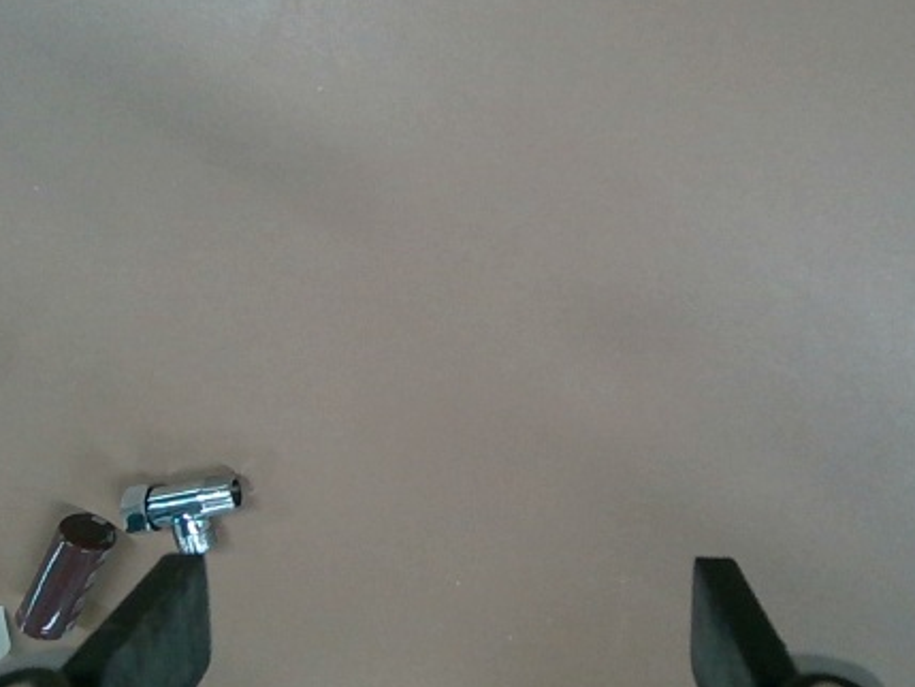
depth of the dark cylinder
(a) 20 centimetres
(b) 93 centimetres
(c) 43 centimetres
Answer: (c)
Jaw opening for the dark cylinder? [centimetres] Roughly is fine.
Answer: 3 centimetres.
Next: overall length of the dark cylinder.
(a) 4 centimetres
(b) 1 centimetre
(c) 7 centimetres
(d) 2 centimetres
Answer: (c)
distance camera the small chrome fitting
(a) 42 centimetres
(b) 27 centimetres
(c) 17 centimetres
(d) 67 centimetres
Answer: (a)
